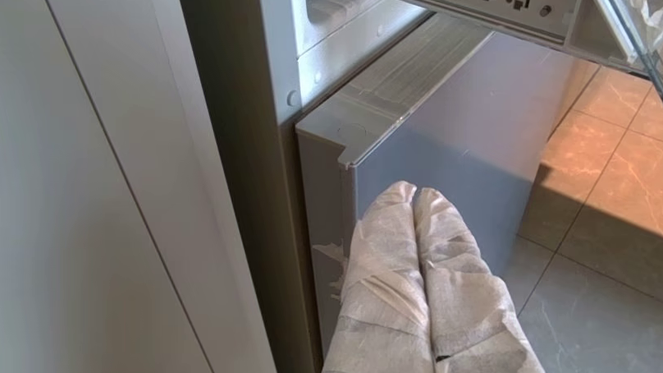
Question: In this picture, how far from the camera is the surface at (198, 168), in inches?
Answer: The depth is 12.7 inches.

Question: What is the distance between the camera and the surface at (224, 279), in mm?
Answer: 395 millimeters, roughly.

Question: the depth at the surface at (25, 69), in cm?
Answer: I'd estimate 21.3 centimeters.

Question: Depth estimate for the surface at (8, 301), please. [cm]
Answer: Estimated at 23.1 centimeters.

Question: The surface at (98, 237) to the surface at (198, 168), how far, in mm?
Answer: ~74 millimeters

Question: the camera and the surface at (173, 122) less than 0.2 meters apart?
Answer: no

